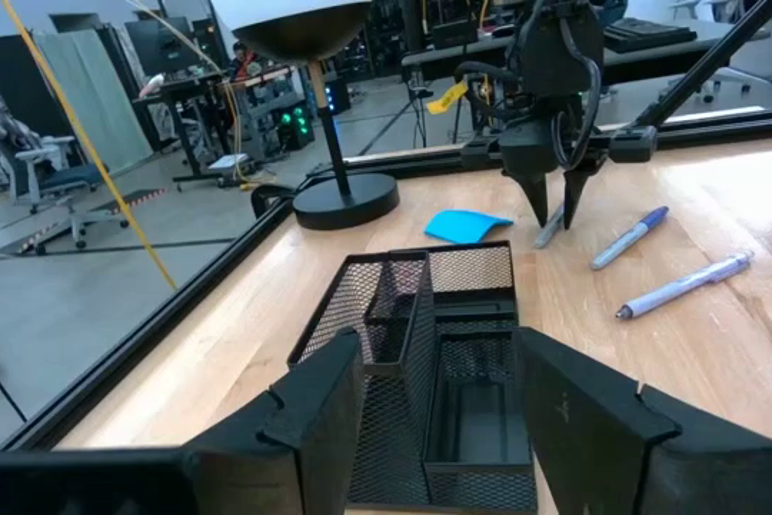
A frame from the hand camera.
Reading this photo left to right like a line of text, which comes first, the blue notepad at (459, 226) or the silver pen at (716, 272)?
the blue notepad
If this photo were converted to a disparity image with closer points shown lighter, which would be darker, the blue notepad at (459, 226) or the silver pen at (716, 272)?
the blue notepad
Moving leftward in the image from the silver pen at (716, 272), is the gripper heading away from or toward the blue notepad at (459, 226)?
toward
